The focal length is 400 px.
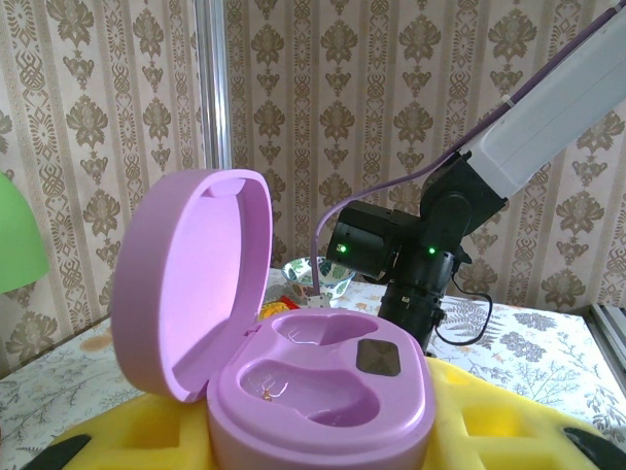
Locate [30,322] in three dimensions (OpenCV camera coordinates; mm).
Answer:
(-374, 115, 528)

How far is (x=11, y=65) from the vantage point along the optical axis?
47.7 cm

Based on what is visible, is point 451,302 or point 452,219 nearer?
point 452,219

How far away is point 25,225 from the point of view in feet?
1.09

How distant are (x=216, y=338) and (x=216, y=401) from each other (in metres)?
0.03

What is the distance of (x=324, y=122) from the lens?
76.2 cm

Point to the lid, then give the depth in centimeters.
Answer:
(192,281), 7.9 centimeters

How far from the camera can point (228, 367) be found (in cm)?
7.3

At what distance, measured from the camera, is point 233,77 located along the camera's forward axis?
0.81m

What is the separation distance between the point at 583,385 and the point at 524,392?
0.08 metres

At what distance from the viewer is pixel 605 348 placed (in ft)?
1.83

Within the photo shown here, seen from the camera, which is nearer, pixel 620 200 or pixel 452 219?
pixel 452 219

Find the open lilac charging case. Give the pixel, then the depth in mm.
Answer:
(324, 399), 71 mm

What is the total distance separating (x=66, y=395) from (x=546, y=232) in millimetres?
738

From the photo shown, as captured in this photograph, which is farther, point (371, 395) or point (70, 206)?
point (70, 206)

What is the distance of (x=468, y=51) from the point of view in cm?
64.6

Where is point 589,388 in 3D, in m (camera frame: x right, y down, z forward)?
(0.333, 0.184, 0.472)

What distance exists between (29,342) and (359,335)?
0.59 m

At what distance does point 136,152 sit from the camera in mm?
669
